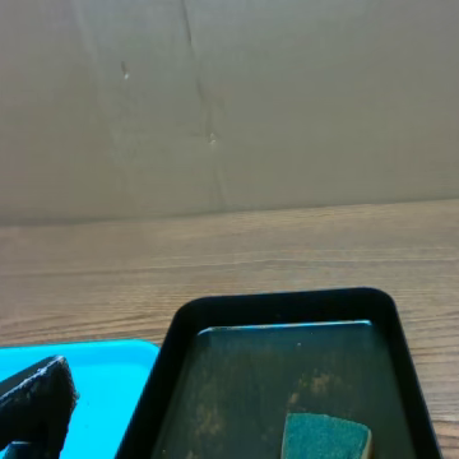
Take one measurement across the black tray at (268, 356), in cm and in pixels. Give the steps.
True size: about 18.8 cm
Opposite edges: (150, 374), (415, 372)
Apparent size = sqrt((415 - 150)^2 + (374 - 372)^2) = 265 px
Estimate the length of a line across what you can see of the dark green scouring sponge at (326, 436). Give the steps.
True size: about 5.1 cm
Opposite edges: (284, 436), (370, 436)
Apparent size = 370 - 284 = 86 px
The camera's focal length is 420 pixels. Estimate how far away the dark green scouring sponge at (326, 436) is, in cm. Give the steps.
Distance = focal length * true size / apparent size = 420 * 5.1 / 86 = 24.9 cm
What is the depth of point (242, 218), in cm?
63.8
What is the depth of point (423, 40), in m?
0.510
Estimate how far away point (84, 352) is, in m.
0.378
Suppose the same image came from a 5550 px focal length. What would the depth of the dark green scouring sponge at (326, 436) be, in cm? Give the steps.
Distance = focal length * true size / apparent size = 5550 * 5.1 / 86 = 329.1 cm
